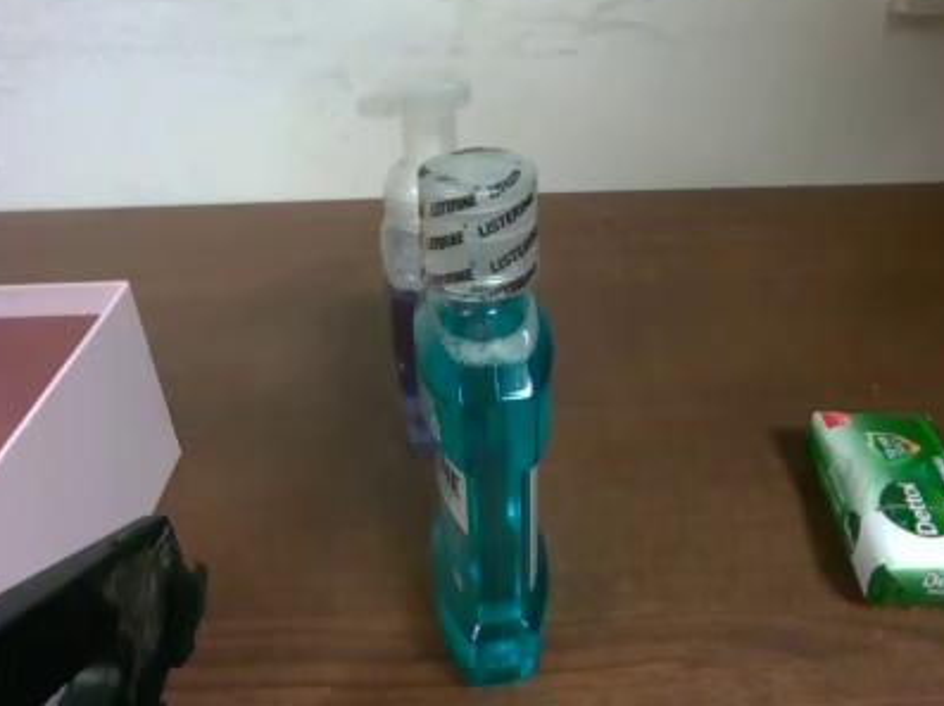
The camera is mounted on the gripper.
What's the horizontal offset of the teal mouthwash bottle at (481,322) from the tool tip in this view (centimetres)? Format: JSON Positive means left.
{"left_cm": 1.9}
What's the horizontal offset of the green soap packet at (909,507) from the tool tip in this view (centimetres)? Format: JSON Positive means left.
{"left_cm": -13.5}
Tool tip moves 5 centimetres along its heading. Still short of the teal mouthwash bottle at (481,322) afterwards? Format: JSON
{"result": true}
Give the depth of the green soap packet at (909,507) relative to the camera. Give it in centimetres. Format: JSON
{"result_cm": 29.1}
